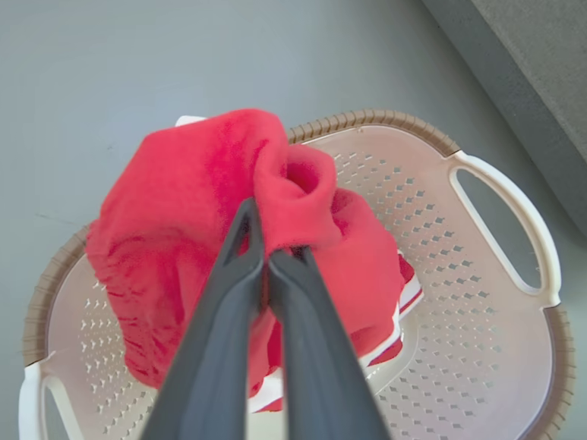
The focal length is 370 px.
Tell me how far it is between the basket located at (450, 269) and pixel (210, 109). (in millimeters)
About 268 mm.
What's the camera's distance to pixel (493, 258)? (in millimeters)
About 257 mm.
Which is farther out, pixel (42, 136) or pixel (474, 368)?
Pixel (42, 136).
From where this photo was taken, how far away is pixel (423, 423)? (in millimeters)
About 267 mm.
